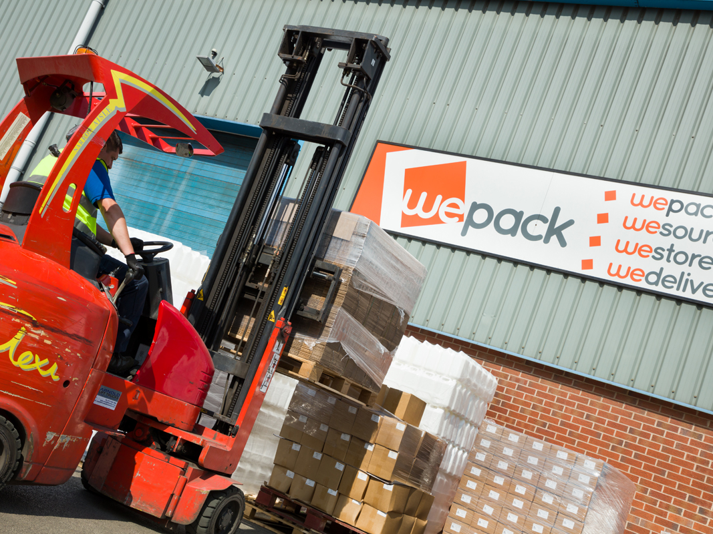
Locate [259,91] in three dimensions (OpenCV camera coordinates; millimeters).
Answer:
(-1711, -3096, 11443)

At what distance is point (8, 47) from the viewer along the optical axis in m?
13.7

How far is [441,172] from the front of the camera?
31.3 feet

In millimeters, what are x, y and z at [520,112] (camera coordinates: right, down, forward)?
(2381, -2241, 9433)

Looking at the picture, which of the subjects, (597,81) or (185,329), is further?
(597,81)

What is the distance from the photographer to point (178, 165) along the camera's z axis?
11.9m

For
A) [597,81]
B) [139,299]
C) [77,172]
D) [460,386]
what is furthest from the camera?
[597,81]

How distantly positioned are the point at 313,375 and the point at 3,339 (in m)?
2.13

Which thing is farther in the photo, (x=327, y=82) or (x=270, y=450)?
(x=327, y=82)

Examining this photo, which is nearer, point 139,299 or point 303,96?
point 139,299

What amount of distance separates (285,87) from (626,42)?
6.31m

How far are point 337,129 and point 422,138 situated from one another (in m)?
5.47

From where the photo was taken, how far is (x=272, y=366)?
4459 millimetres

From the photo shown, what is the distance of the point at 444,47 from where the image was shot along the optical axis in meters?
10.3

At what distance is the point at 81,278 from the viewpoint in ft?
11.7

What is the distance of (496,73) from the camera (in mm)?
9789

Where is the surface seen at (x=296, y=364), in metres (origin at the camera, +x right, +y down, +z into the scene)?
(-0.45, 0.73, 4.85)

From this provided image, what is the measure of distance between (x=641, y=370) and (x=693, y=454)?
1.08 metres

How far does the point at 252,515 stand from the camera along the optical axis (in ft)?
20.8

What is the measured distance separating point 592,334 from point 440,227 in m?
2.50

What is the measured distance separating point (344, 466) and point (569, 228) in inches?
177

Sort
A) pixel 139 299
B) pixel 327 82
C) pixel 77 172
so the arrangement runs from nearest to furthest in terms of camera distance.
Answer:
pixel 77 172
pixel 139 299
pixel 327 82

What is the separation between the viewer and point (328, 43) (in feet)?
16.3
